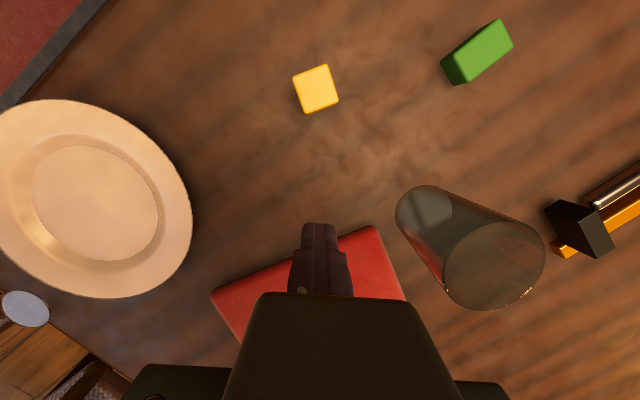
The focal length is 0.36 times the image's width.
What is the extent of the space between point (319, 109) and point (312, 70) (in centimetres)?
3.2

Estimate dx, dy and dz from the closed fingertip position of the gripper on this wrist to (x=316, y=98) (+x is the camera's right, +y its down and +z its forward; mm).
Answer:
(-2, -114, 53)

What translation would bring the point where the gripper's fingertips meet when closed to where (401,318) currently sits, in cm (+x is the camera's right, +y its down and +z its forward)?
(1.5, -0.2, -12.3)

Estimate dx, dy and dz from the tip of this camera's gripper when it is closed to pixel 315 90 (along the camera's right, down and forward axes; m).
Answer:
(-0.003, -0.120, 0.051)

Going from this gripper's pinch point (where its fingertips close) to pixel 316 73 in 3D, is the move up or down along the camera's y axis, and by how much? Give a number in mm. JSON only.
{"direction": "up", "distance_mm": 133}

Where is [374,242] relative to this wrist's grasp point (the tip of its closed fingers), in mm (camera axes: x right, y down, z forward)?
(62, 25, 111)

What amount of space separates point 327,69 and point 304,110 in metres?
0.039

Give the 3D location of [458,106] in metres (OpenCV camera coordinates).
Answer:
(0.145, -0.098, 0.258)

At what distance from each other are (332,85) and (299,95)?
1.20 inches

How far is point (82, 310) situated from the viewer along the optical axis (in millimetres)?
316

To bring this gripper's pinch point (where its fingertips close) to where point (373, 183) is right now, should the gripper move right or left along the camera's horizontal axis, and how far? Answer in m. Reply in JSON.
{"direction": "right", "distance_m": 0.062}

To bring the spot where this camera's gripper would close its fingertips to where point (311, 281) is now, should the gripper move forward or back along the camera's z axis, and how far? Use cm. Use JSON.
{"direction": "back", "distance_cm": 6.5}

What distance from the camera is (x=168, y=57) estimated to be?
0.237 metres

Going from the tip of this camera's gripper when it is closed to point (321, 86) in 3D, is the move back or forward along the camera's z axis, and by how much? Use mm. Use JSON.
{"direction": "forward", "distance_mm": 50}

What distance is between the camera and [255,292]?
29.3cm

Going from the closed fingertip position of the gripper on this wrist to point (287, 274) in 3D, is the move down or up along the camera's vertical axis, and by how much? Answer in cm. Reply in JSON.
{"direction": "down", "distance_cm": 6.3}

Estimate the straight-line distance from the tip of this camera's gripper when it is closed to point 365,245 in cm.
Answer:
12.7

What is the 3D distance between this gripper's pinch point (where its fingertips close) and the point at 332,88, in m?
0.133

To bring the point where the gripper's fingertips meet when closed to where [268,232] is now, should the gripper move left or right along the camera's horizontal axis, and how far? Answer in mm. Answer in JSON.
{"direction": "left", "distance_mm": 60}

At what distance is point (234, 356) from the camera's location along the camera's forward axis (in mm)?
345
